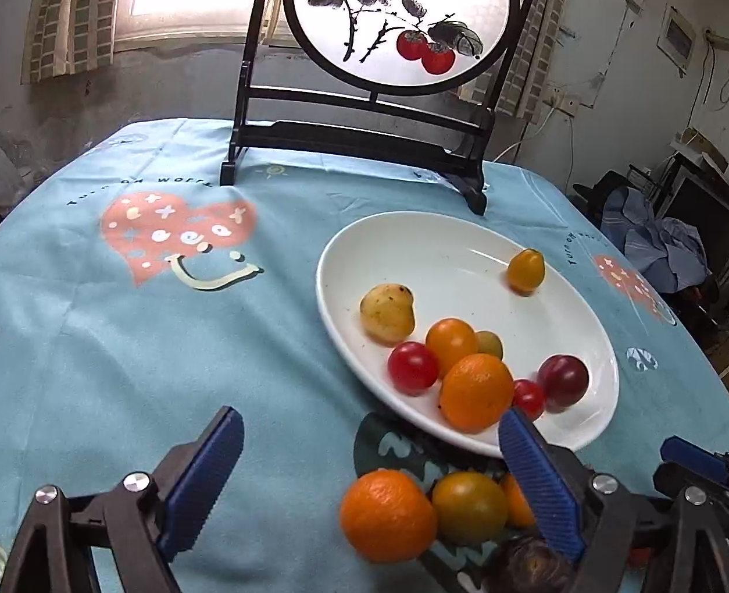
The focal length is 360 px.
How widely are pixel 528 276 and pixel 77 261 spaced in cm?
40.7

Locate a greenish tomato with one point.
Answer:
(468, 506)

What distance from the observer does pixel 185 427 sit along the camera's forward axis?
0.167 metres

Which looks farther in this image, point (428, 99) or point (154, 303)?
point (428, 99)

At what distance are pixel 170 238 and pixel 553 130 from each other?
4.351ft

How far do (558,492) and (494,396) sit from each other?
0.121 m

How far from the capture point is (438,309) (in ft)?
0.942

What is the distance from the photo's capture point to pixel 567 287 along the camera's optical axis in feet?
1.047

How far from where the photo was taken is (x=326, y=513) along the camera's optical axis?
0.505 ft

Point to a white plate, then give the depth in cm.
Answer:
(457, 245), 35.5 cm

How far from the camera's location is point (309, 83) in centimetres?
93.0

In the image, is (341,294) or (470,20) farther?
(470,20)

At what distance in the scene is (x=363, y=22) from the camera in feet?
1.188

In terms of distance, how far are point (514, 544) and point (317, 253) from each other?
0.881ft

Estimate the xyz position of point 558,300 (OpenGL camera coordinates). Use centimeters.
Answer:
(19.3, -0.2, -32.0)

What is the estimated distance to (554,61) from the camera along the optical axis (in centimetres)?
92.3

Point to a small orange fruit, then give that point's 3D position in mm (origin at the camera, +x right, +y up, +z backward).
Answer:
[525, 271], at (154, 25, -318)

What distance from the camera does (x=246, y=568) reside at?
0.400 ft

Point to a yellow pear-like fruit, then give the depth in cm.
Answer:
[388, 315], 22.7 cm

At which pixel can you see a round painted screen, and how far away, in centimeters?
(399, 18), 35.7 centimeters

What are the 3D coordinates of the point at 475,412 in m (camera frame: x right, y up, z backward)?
(0.061, -0.063, -0.184)

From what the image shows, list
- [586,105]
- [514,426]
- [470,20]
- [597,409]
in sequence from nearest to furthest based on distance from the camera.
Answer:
[514,426] → [597,409] → [470,20] → [586,105]

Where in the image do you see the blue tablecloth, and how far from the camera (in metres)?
[107, 350], 0.184 metres
